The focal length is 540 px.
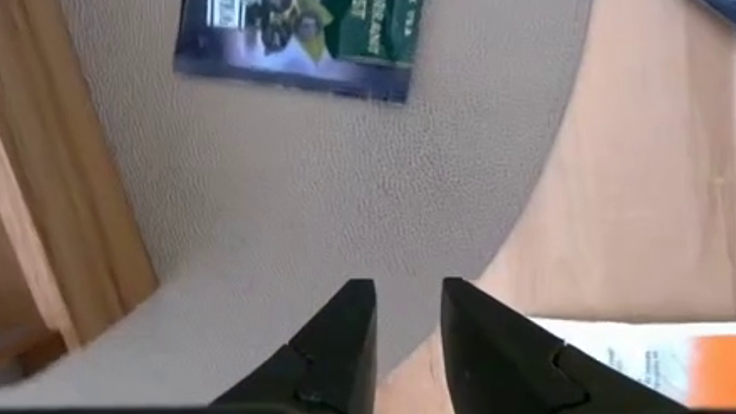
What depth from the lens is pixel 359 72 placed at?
6.66 inches

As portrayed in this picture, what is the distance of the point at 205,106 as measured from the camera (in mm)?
177

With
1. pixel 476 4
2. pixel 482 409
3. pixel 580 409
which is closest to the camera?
pixel 580 409

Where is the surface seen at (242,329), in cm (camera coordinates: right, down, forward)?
(-4.4, 4.3, 19.1)

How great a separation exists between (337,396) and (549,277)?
13.6cm

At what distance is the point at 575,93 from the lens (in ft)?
0.559

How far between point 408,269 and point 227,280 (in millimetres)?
63

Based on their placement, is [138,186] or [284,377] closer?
[284,377]

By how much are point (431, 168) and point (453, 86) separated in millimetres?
27

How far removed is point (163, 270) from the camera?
0.189 m

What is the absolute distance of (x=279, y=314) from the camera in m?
0.189

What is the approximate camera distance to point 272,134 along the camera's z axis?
0.177 meters

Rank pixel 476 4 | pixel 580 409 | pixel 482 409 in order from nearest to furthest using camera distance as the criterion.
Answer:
pixel 580 409 → pixel 482 409 → pixel 476 4

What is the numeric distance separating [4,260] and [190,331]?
0.224 ft

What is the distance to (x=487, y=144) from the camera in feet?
0.571

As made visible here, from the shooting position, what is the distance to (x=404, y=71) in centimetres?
16.8

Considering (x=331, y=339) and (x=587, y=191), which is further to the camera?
(x=587, y=191)

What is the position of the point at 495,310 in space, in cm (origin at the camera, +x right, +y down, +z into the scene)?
(2.0, 1.7, 8.8)

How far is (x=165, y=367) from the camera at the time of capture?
7.69 inches

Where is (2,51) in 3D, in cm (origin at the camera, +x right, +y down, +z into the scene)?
(-9.8, -4.2, 14.3)

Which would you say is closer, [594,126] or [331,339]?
[331,339]

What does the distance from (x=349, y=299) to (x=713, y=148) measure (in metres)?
0.141
